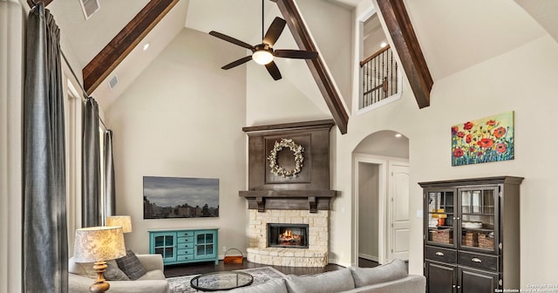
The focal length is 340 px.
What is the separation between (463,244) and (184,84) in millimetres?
6025

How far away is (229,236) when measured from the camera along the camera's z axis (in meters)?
7.70

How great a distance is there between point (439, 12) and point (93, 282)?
4800 millimetres

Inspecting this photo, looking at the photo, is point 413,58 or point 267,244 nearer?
point 413,58

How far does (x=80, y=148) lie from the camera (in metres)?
3.97

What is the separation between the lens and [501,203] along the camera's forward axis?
3.69 m

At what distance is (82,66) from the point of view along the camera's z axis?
4035 mm

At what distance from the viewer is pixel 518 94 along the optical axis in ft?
12.9

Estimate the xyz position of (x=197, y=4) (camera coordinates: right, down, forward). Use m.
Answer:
(-1.57, -2.72, 6.61)

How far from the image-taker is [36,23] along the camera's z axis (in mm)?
2141

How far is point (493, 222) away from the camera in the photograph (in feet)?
12.4

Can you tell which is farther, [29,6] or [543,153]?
[543,153]

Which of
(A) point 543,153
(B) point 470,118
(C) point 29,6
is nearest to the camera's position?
(C) point 29,6

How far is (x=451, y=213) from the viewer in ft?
14.1

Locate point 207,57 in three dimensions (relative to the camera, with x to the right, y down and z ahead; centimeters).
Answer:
(-162, -203, 782)

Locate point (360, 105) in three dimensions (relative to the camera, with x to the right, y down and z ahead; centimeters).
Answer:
(159, -79, 672)

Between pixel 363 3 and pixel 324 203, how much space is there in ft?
12.9

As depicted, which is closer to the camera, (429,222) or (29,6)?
(29,6)

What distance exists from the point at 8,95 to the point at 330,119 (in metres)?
5.82

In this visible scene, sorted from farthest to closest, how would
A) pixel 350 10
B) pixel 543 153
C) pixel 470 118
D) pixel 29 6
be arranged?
pixel 350 10 > pixel 470 118 > pixel 543 153 > pixel 29 6

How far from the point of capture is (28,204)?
6.62 ft

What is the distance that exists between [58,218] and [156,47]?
16.4ft

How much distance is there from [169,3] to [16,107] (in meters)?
2.97
